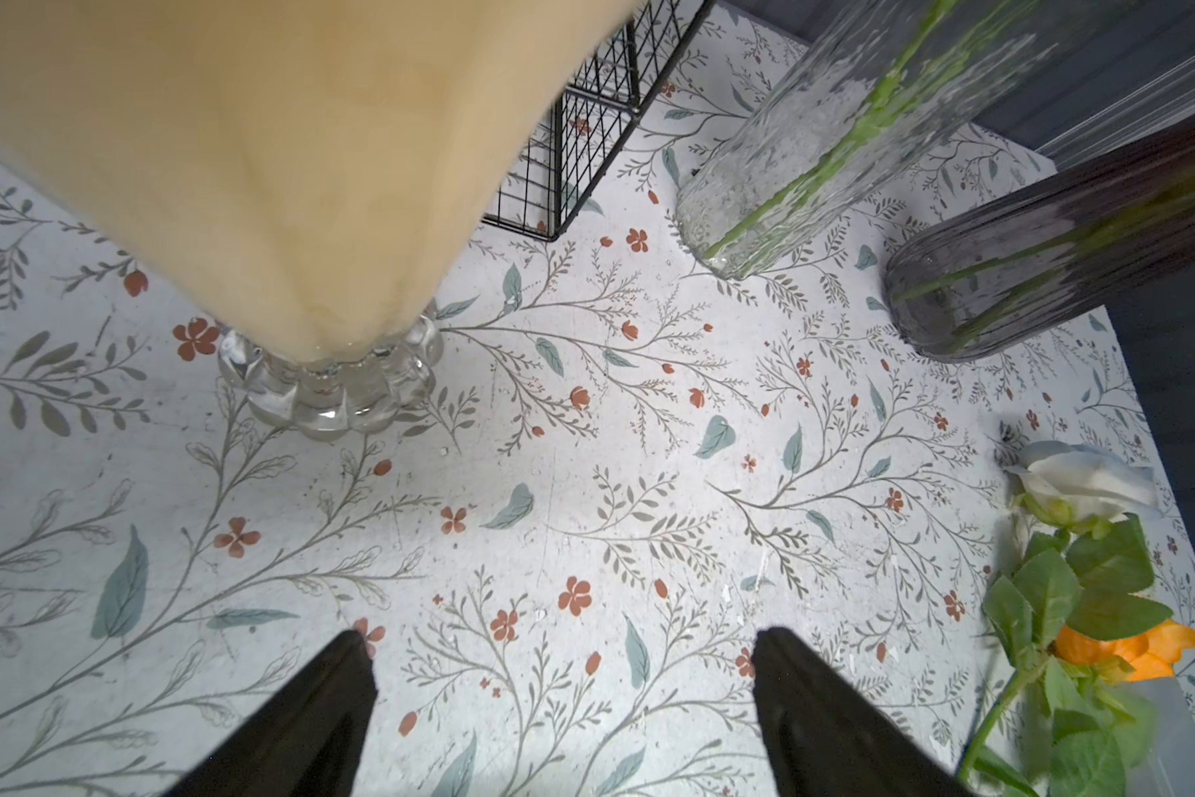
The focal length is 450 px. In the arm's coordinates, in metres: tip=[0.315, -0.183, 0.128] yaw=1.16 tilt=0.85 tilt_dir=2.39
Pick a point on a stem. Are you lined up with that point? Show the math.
Stem: at (1021, 679)
Spot straight below the gripper: (466, 603)
Error right in the picture: about 0.349 m
Error up in the picture: about -0.052 m
Picture right, in the arm's axes = (cos(yaw), sin(yaw)) = (cos(1.16), sin(1.16)) = (0.399, 0.917)
Picture up, in the arm's axes = (-sin(yaw), cos(yaw)) = (-0.917, 0.399)
Move = error right * picture right + error up * picture up = 0.349 * (0.399, 0.917) + (-0.052) * (-0.917, 0.399) = (0.187, 0.299) m
New position = tip + move = (0.315, -0.183) + (0.187, 0.299) = (0.502, 0.116) m
Distance to move = sqrt(0.187^2 + 0.299^2) = 0.353 m
Lined up (within 0.02 m)? 0.353 >= 0.02, so no
